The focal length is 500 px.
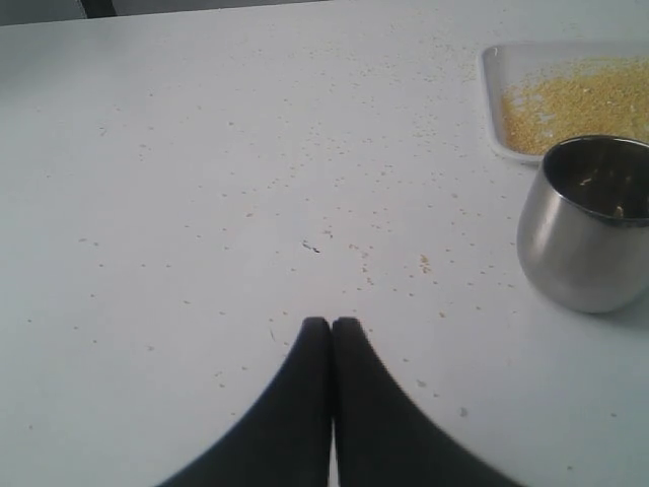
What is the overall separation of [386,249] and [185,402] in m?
0.147

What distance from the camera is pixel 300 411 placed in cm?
7.7

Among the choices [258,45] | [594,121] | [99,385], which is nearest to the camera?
[99,385]

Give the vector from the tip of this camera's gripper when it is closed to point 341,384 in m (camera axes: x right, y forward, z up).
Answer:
(0.001, -0.033, 0.004)

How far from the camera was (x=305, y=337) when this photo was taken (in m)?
0.106

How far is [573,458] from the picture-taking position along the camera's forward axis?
215mm

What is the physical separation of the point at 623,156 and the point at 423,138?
0.546ft

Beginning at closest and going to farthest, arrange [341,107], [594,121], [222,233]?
1. [222,233]
2. [594,121]
3. [341,107]

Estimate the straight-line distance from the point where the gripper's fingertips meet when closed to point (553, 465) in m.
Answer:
0.152

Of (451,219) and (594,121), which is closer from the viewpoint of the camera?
(451,219)

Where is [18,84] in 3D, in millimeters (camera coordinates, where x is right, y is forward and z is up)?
(-329, 544, 147)

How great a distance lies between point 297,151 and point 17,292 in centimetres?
21.8

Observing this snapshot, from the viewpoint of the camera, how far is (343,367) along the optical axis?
0.091 meters

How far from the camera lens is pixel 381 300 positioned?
28.6 centimetres

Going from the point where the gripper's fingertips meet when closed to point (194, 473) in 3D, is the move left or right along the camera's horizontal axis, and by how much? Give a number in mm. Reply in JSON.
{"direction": "left", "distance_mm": 17}

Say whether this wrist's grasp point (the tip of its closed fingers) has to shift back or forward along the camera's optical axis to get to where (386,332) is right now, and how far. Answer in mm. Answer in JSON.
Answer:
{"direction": "forward", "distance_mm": 151}

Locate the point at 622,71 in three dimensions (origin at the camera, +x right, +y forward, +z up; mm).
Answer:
(263, 444, 131)

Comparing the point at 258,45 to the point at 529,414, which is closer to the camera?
the point at 529,414

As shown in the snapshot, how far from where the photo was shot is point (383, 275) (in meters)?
0.300

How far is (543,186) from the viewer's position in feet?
0.805

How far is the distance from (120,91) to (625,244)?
46.7 centimetres

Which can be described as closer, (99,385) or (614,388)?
(614,388)

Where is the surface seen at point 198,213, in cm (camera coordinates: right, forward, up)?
(-9.0, 35.9, 0.5)

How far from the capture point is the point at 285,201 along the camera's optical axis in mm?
362

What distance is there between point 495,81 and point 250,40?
286mm

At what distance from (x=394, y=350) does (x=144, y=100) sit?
1.194 feet

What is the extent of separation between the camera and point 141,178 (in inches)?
15.69
